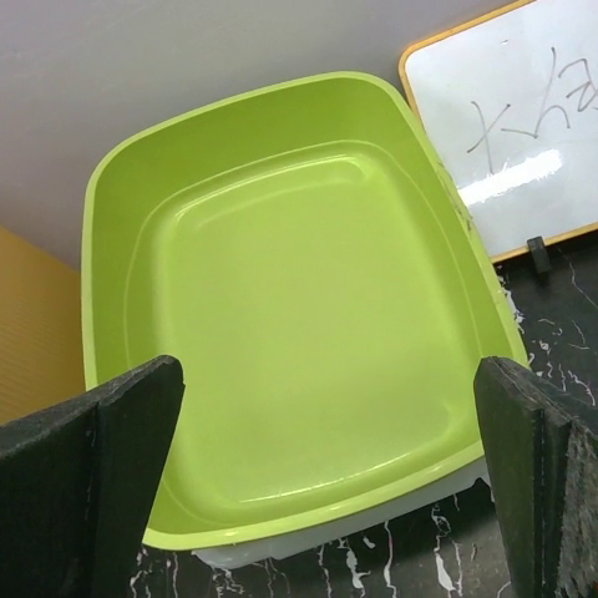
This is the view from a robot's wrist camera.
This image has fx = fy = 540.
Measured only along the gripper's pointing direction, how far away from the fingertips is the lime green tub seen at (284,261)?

Approximately 25.6 centimetres.

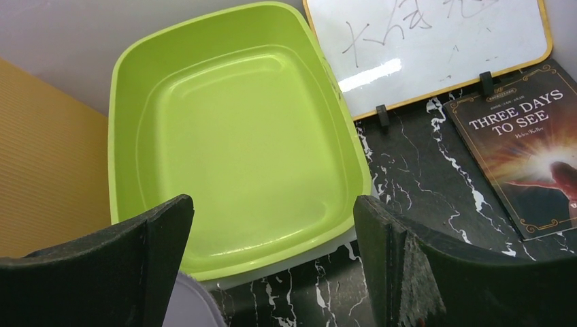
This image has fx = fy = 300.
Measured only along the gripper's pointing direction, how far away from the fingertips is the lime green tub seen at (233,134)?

Approximately 23.2 centimetres.

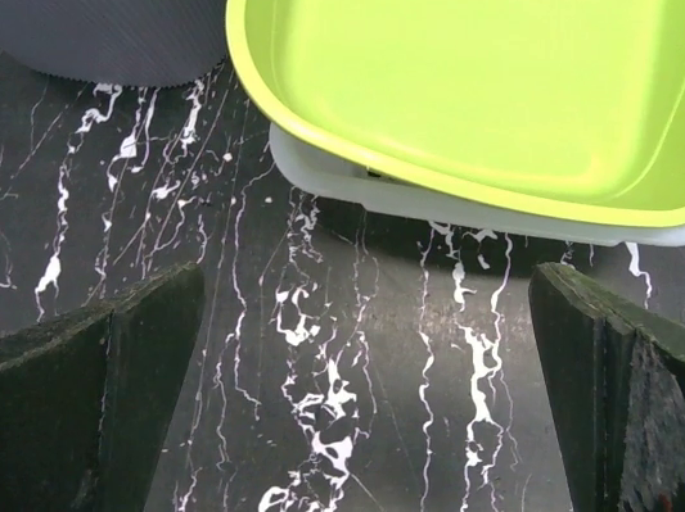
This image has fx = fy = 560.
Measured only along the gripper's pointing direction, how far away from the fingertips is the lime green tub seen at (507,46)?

Approximately 22.7 centimetres.

